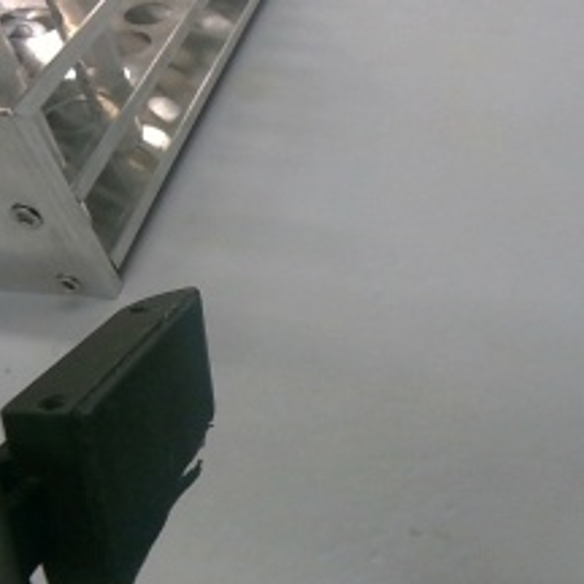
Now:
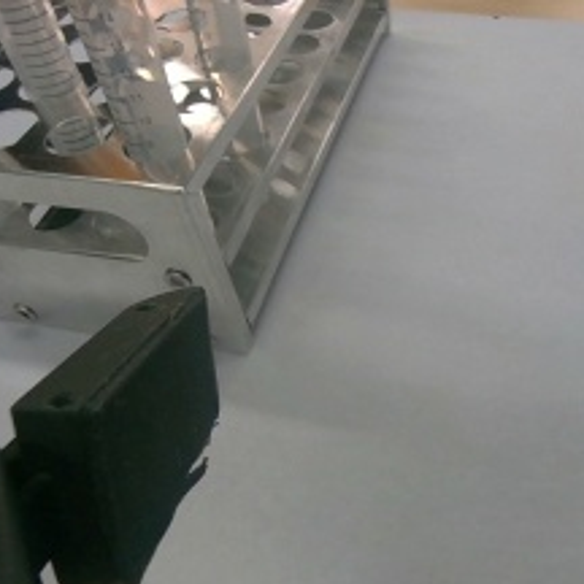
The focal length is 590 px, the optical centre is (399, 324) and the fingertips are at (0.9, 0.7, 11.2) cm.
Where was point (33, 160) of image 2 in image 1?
out of view
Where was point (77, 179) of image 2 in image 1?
out of view
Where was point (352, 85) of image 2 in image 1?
[232, 35]
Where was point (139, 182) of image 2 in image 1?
out of view
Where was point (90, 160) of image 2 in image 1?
out of view
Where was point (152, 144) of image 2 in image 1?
out of view
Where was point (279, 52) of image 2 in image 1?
out of view
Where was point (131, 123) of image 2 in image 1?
out of view
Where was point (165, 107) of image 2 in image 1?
out of view
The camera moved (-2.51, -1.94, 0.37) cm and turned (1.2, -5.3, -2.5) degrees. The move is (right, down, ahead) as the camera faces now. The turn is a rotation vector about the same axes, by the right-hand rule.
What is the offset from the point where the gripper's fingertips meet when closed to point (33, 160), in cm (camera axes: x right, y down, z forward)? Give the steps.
In image 1: out of view, so can't triangulate
Depth ≈ 15.9 cm
Right of the camera = (x − centre x) × depth / focal length = (33 − 399) × 15.9 / 590 = -9.9 cm
Down from the camera = (y − centre y) × depth / focal length = (160 − 324) × 15.9 / 590 = -4.4 cm
From the fingertips = (right, down, depth) − fingertips = (-9.9, -4.4, 15.9) − (0.9, 0.7, 11.2) = (-10.8, -5.1, 4.7) cm
Between the fingers? no
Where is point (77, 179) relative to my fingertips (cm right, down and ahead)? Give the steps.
In image 1: out of view, so can't triangulate
Depth ≈ 15.5 cm
Right of the camera = (x − centre x) × depth / focal length = (77 − 399) × 15.5 / 590 = -8.5 cm
Down from the camera = (y − centre y) × depth / focal length = (179 − 324) × 15.5 / 590 = -3.8 cm
From the fingertips = (right, down, depth) − fingertips = (-8.5, -3.8, 15.5) − (0.9, 0.7, 11.2) = (-9.4, -4.5, 4.3) cm
Between the fingers? no
